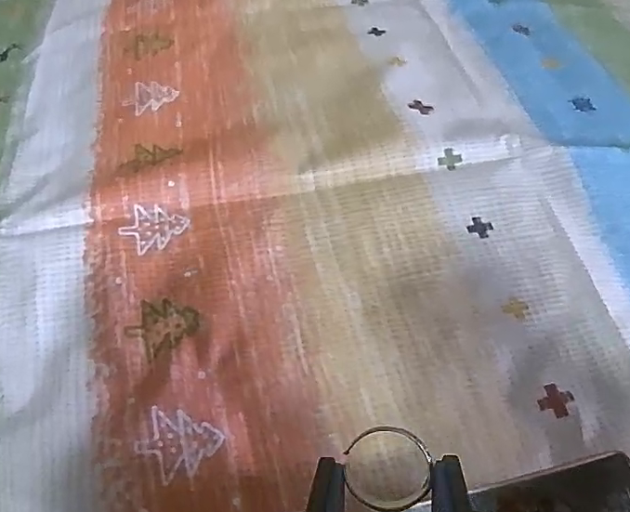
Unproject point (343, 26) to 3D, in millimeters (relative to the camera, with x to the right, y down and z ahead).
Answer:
(20, -202, 472)

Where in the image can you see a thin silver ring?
(388,466)

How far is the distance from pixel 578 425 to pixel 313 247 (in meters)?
0.177

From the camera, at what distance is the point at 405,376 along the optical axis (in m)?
0.282

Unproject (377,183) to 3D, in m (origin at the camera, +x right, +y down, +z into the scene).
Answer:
(0.039, -0.046, 0.358)

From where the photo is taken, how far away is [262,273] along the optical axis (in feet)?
1.048

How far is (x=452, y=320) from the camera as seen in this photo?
0.991ft

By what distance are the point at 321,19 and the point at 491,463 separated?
15.39 inches

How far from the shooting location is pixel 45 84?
427 mm

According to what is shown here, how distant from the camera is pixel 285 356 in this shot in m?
0.289

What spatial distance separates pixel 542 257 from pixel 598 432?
11.3cm

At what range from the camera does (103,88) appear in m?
0.420

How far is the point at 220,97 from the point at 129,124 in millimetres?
70

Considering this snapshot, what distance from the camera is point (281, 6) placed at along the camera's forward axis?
490 millimetres

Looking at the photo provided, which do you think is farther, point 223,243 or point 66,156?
point 66,156

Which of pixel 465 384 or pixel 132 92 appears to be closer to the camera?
pixel 465 384

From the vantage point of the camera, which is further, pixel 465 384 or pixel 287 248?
pixel 287 248

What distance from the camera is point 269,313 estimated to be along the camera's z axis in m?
0.304

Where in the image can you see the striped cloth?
(283, 144)
